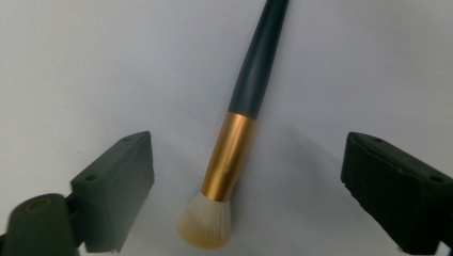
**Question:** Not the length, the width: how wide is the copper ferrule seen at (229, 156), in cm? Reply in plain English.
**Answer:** The estimated width of the copper ferrule seen at (229, 156) is 1.7 centimetres.

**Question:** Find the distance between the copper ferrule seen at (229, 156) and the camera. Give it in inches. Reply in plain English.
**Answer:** The distance from the camera to the copper ferrule seen at (229, 156) is 4.9 inches.

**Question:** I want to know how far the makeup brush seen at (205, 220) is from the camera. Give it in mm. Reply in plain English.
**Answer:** The camera sees the makeup brush seen at (205, 220) at a depth of 117 millimetres.

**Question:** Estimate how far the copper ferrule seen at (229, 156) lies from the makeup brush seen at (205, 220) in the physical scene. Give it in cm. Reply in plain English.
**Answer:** Measured point to point, the makeup brush seen at (205, 220) and the copper ferrule seen at (229, 156) are 3.4 centimetres apart.

